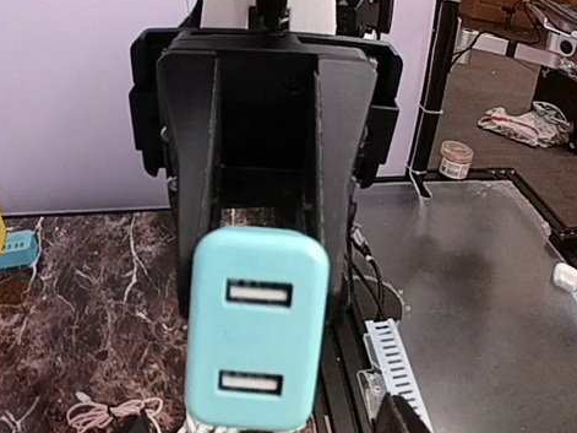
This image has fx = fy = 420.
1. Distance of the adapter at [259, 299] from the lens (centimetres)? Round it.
Maybe 8 cm.
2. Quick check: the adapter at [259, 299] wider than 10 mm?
Yes
